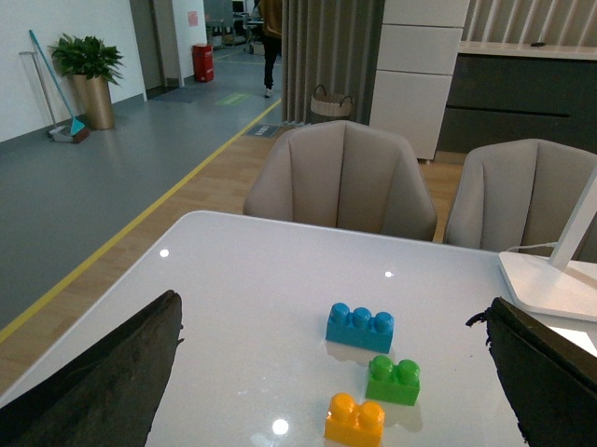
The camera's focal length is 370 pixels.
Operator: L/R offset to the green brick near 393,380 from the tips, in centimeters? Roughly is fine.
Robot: Right 11cm
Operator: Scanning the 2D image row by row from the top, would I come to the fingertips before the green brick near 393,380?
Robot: Yes
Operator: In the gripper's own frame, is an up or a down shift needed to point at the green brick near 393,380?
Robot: Down
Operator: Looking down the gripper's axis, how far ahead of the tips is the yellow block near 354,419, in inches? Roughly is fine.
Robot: Around 7in
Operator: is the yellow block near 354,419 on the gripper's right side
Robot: Yes
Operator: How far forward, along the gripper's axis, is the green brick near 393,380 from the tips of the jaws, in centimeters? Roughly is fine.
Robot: Around 22cm
